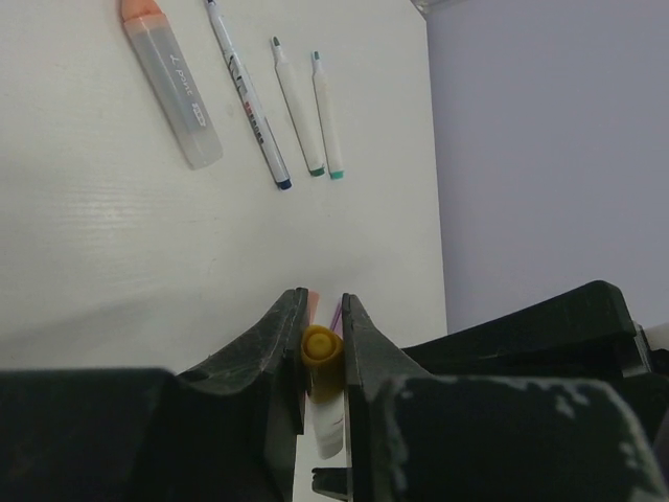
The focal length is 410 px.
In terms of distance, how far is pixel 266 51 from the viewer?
0.991 ft

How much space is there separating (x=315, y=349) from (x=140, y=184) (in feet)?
0.493

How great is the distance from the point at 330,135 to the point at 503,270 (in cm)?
48.4

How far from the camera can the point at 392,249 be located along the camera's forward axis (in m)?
0.516

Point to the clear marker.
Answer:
(172, 85)

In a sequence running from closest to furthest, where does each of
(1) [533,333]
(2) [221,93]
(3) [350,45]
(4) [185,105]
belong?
(1) [533,333] < (4) [185,105] < (2) [221,93] < (3) [350,45]

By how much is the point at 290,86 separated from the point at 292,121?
0.027 metres

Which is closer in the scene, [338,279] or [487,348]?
[487,348]

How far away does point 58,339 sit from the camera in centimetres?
17.1

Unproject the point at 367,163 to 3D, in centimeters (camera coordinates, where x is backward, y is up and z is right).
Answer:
(-45.8, 10.2, 3.2)

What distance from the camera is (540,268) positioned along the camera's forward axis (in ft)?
2.284

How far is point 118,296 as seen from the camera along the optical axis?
0.643 feet

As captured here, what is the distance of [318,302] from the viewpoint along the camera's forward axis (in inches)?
14.02

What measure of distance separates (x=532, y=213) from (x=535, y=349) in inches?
23.68

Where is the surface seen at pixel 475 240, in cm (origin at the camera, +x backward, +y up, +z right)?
(-74.6, 2.7, 24.9)

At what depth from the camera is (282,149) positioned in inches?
12.49

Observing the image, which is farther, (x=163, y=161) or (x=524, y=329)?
(x=163, y=161)

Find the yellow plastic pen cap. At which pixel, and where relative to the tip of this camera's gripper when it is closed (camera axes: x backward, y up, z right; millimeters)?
[321, 346], offset (40, -8, 0)

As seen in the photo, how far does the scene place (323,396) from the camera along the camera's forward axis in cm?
12.1
